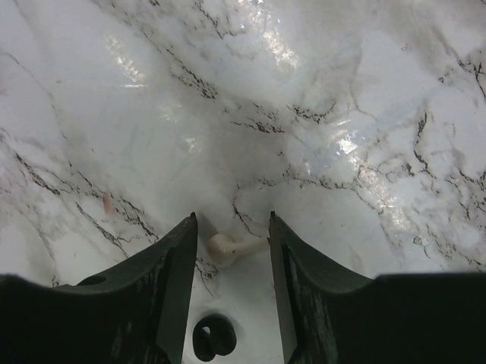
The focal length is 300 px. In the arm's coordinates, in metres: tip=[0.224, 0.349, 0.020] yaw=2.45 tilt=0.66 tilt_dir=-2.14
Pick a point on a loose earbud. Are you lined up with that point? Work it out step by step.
Loose earbud: pixel (225, 245)
Spot straight below the gripper: (234, 218)
Offset right in the image: about -0.005 m
Offset up in the image: about -0.016 m
Image right, in the arm's axes = (cos(yaw), sin(yaw)) = (cos(2.45), sin(2.45)) = (-0.770, 0.638)
Image up, in the arm's axes = (-sin(yaw), cos(yaw)) = (-0.638, -0.770)
Move = offset right * image right + offset up * image up = -0.005 * (-0.770, 0.638) + (-0.016) * (-0.638, -0.770) = (0.014, 0.009) m
Goal = tip + move = (0.224, 0.349) + (0.014, 0.009) = (0.238, 0.358) m
Distance to move = sqrt(0.014^2 + 0.009^2) = 0.017 m
Lined up (within 0.02 m)? 0.017 < 0.02, so yes
